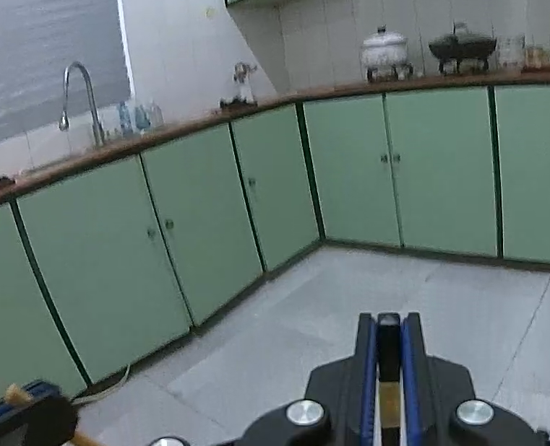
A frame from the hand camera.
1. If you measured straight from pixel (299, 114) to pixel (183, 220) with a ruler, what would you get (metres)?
0.809 metres
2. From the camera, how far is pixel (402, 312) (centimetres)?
156.1 centimetres
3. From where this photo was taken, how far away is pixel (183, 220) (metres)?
1.675 metres
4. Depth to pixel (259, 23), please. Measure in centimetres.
253.6 centimetres
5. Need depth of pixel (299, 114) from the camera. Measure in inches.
82.7 inches
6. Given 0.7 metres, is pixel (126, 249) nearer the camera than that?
no
